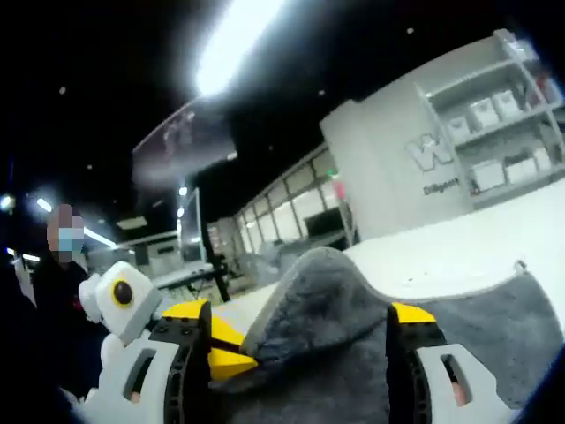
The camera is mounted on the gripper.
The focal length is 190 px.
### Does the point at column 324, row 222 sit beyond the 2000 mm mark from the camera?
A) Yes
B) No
A

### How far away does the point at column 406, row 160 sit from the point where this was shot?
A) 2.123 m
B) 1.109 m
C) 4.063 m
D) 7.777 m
A

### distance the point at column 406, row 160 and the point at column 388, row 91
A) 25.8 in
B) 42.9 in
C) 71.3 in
B

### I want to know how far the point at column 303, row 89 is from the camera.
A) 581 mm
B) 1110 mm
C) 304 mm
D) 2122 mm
D

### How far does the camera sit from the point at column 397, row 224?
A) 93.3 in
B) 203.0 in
A

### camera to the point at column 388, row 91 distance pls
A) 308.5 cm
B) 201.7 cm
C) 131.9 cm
B

